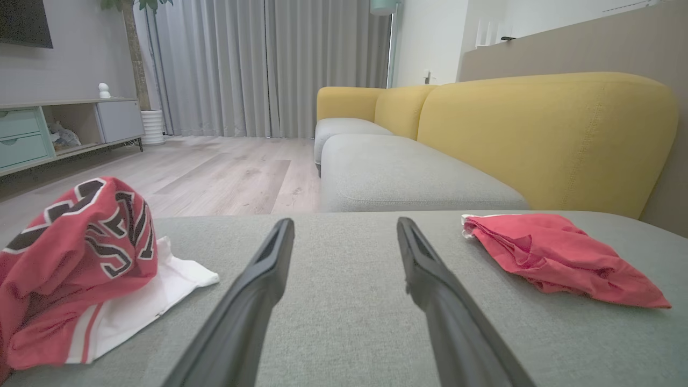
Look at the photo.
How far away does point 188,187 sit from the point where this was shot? 64.6 inches.
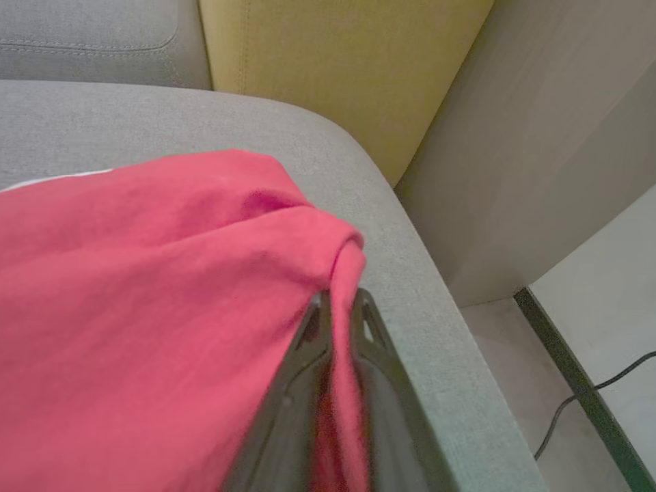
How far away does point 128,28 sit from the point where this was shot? 16.3 inches.
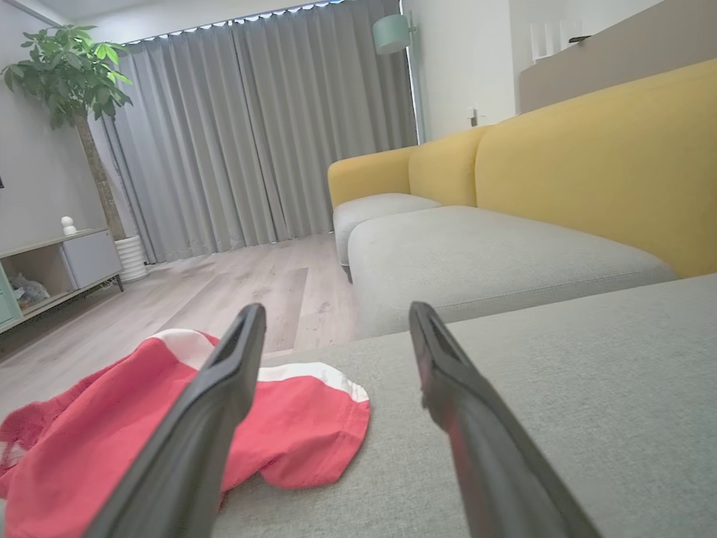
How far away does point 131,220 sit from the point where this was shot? 140.4 inches.
